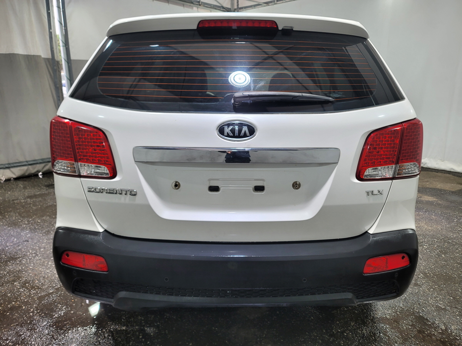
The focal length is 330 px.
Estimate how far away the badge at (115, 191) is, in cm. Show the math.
Opposite edges: (87, 188), (137, 192)
Physical size ≈ 21.5 cm
Size in pixels = sqrt((137 - 87)^2 + (192 - 188)^2) = 50 px
Depth = focal length * physical size / size in pixels = 330 * 21.5 / 50 = 141.9 cm
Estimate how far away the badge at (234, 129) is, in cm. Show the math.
Opposite edges: (217, 130), (255, 130)
Physical size ≈ 15.1 cm
Size in pixels = 255 - 217 = 38 px
Depth = focal length * physical size / size in pixels = 330 * 15.1 / 38 = 131.1 cm
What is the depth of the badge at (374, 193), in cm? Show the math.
Opposite edges: (366, 193), (383, 191)
Physical size ≈ 7.5 cm
Size in pixels = sqrt((383 - 366)^2 + (193 - 191)^2) = 17 px
Depth = focal length * physical size / size in pixels = 330 * 7.5 / 17 = 145.6 cm
